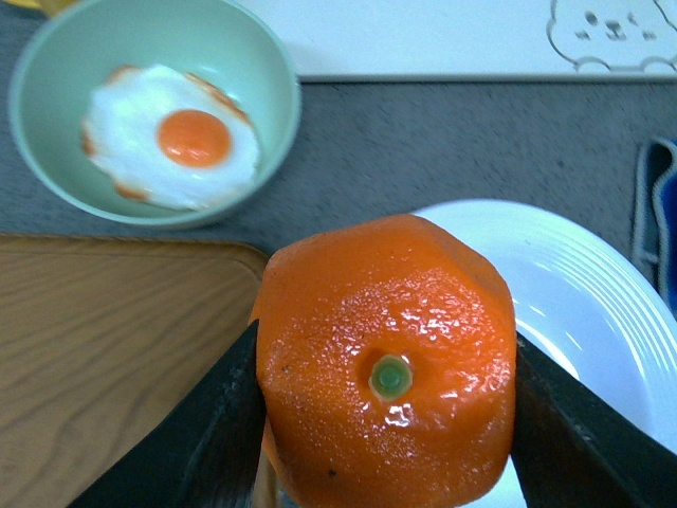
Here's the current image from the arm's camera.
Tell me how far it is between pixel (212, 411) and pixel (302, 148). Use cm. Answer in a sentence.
Measured point to point, pixel (212, 411) and pixel (302, 148) are 22.4 centimeters apart.
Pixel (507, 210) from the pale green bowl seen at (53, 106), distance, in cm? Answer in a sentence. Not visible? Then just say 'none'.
The straight-line distance between pixel (507, 210) and the pale green bowl seen at (53, 106) is 24.8 centimeters.
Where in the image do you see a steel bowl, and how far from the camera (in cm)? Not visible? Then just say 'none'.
none
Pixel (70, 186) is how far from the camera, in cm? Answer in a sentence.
The estimated depth of pixel (70, 186) from the camera is 19.7 centimeters.
